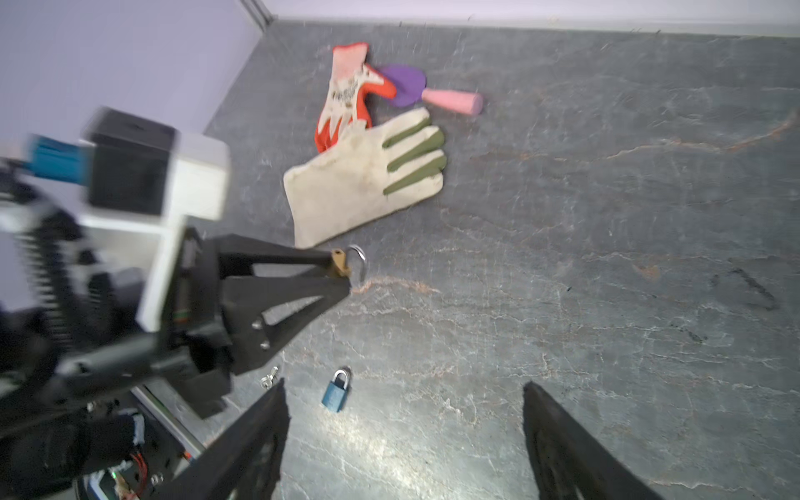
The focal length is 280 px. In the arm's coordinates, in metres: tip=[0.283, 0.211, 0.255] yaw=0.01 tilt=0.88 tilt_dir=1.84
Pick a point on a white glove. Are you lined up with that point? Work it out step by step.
White glove: pixel (379, 172)
Going straight down, the gripper lands at: (466, 371)
Error right in the picture ~ -0.104 m
Error up in the picture ~ 0.256 m
Picture right, in the arm's axes = (cos(yaw), sin(yaw)) = (cos(0.01), sin(0.01)) = (1.000, 0.010)
Picture up, in the arm's axes = (-sin(yaw), cos(yaw)) = (-0.010, 1.000)
Move = error right * picture right + error up * picture up = -0.104 * (1.000, 0.010) + 0.256 * (-0.010, 1.000) = (-0.107, 0.255) m
Target = tip + move = (0.283, 0.211) + (-0.107, 0.255) = (0.176, 0.466) m
Distance to move = sqrt((-0.107)**2 + 0.255**2) = 0.277 m
Lined up (within 0.02 m)? 0.277 >= 0.02, so no
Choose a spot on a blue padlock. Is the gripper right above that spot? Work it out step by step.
Blue padlock: pixel (334, 396)
Going straight down, the gripper lands at: (466, 371)
Error right in the picture ~ -0.158 m
Error up in the picture ~ -0.025 m
Picture right, in the arm's axes = (cos(yaw), sin(yaw)) = (cos(0.01), sin(0.01)) = (1.000, 0.010)
Picture up, in the arm's axes = (-sin(yaw), cos(yaw)) = (-0.010, 1.000)
Move = error right * picture right + error up * picture up = -0.158 * (1.000, 0.010) + (-0.025) * (-0.010, 1.000) = (-0.158, -0.027) m
Target = tip + move = (0.283, 0.211) + (-0.158, -0.027) = (0.125, 0.184) m
Distance to move = sqrt((-0.158)**2 + (-0.027)**2) = 0.160 m
Lined up (within 0.02 m)? 0.160 >= 0.02, so no
